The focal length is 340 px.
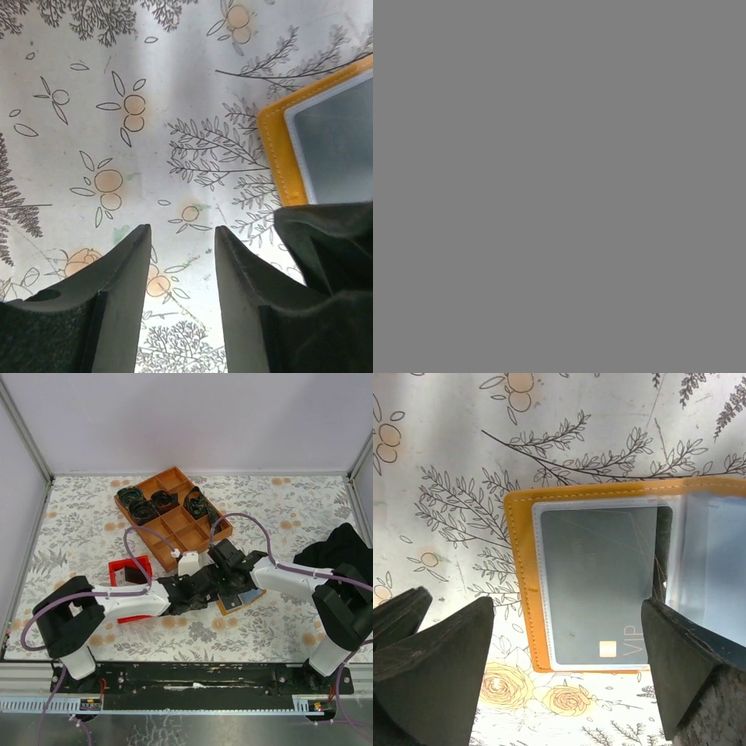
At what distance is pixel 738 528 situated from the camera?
0.398 ft

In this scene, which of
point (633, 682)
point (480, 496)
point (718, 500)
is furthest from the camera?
point (633, 682)

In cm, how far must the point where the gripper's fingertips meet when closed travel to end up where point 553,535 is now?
3.1

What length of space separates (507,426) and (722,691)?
0.12m

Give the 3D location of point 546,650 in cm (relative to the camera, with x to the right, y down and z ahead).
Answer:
(-0.7, 4.9, 17.8)

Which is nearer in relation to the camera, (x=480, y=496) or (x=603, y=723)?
(x=480, y=496)

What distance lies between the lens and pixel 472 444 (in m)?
0.14

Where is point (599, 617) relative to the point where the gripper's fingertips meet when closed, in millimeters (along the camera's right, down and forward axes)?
(16, 8, 13)

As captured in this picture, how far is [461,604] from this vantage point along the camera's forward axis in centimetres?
17.8

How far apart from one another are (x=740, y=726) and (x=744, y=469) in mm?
106

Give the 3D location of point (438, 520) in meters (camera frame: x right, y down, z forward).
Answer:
(-0.056, -0.018, 0.158)

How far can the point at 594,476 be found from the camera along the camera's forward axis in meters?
0.14

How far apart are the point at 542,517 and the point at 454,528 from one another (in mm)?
46

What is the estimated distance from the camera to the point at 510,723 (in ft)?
0.71

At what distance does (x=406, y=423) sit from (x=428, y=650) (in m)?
0.10

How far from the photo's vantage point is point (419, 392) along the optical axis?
0.442 ft

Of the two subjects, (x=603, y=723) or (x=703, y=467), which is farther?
(x=603, y=723)

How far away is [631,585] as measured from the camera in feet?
0.50

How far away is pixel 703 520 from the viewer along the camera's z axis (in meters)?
0.13

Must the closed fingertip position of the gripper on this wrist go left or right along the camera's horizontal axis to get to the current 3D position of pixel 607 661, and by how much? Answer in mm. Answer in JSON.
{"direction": "right", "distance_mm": 22}

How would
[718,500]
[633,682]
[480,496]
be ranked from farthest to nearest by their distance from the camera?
[633,682], [480,496], [718,500]

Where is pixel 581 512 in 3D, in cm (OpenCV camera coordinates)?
(0.9, -1.9, 13.8)

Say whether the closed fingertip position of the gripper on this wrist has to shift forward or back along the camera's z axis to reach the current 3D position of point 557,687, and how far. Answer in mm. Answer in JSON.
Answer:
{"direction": "forward", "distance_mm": 48}

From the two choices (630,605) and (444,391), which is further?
(630,605)

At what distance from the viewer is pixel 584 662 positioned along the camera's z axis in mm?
177

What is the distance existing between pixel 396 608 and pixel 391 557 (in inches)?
2.02

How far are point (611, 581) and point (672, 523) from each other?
3.7cm
